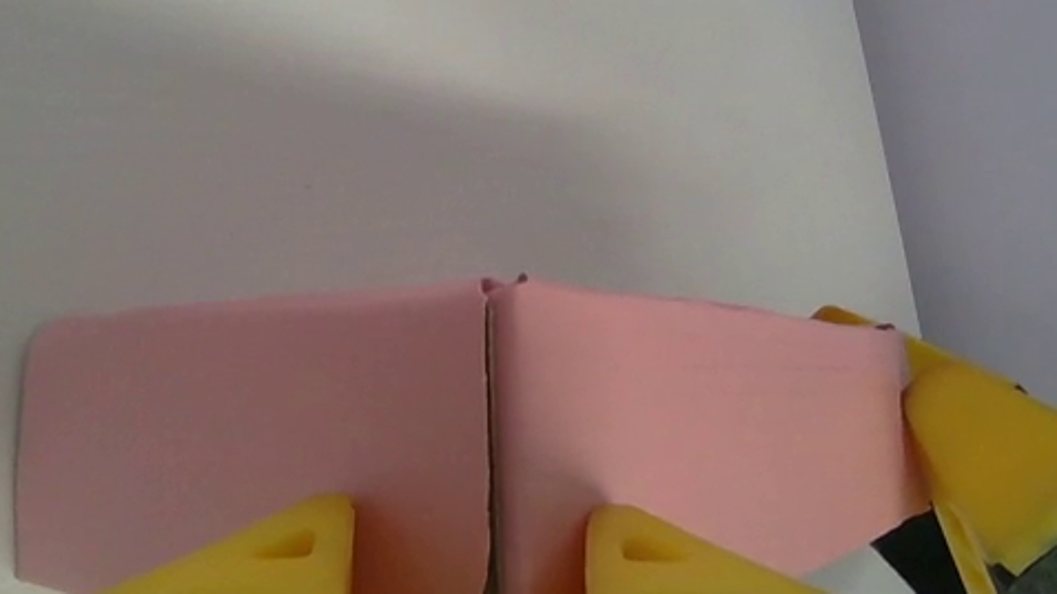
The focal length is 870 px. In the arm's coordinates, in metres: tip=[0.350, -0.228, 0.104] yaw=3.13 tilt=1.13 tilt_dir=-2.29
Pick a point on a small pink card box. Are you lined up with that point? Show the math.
Small pink card box: at (251, 431)
Where the gripper would land, going straight down: (48, 532)
Error right in the image ≈ -0.010 m, ignoring height (the point only appears right of the landing spot because of the viewpoint)
Error up in the image ≈ 0.014 m
Image right, in the arm's axes = (cos(yaw), sin(yaw)) = (cos(3.13), sin(3.13)) = (-1.000, 0.012)
Image up, in the arm's axes = (-sin(yaw), cos(yaw)) = (-0.012, -1.000)
Move = error right * image right + error up * image up = -0.010 * (-1.000, 0.012) + 0.014 * (-0.012, -1.000) = (0.010, -0.014) m
Target = tip + move = (0.350, -0.228) + (0.010, -0.014) = (0.360, -0.242) m
Distance to move = sqrt(0.010^2 + (-0.014)^2) = 0.017 m
Lined up (within 0.02 m)? 0.017 < 0.02, so yes
